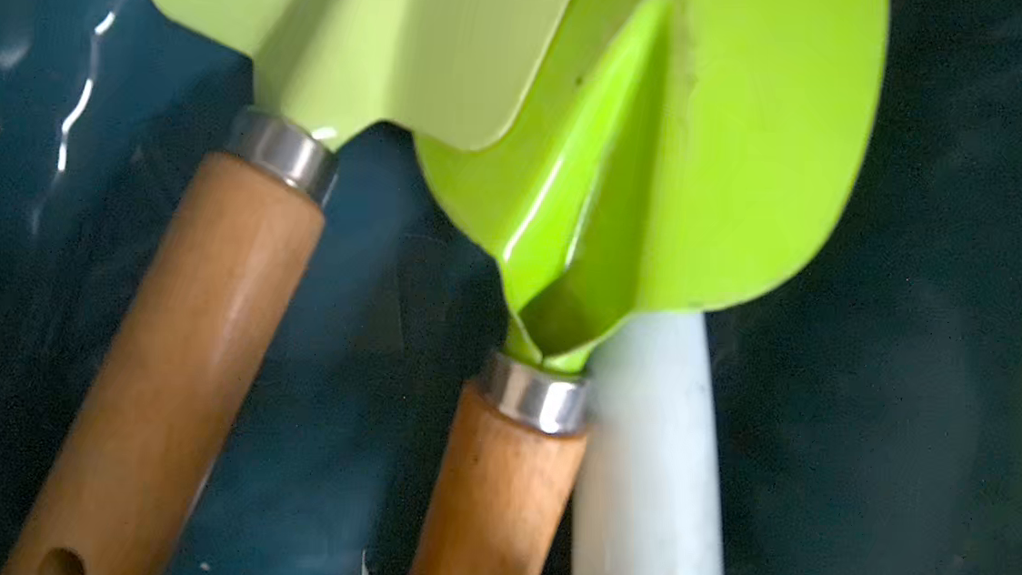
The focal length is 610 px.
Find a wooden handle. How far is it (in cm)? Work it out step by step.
Location: (95, 543)
Opposite edges: (88, 394), (216, 455)
Span in the image = sqrt((216 - 88)^2 + (455 - 394)^2) = 142 px
Real span ≈ 2.0 cm
Depth = focal length * real span / span in the image = 610 * 2.0 / 142 = 8.6 cm
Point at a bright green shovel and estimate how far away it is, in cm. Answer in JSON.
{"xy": [659, 191], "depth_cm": 9.1}
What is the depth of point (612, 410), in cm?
9.5
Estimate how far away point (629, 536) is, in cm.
9.3
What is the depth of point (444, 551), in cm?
9.6
